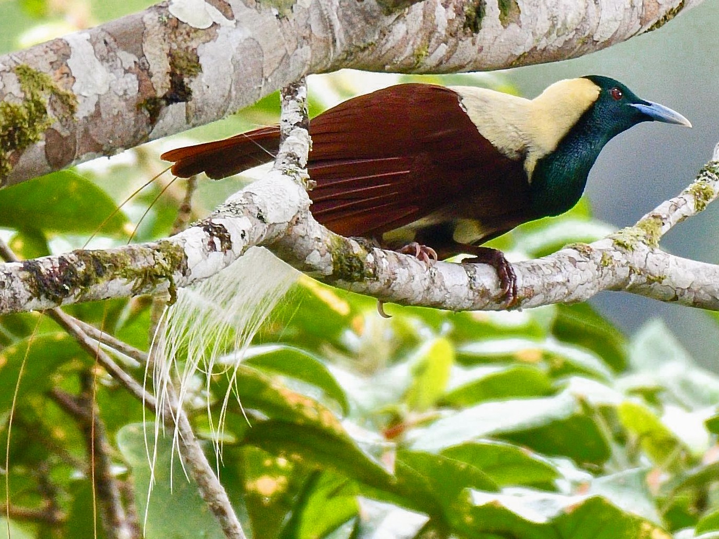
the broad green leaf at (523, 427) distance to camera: 997mm
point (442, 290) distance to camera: 844mm
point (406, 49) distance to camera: 718mm
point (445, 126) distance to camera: 951mm
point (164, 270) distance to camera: 632mm
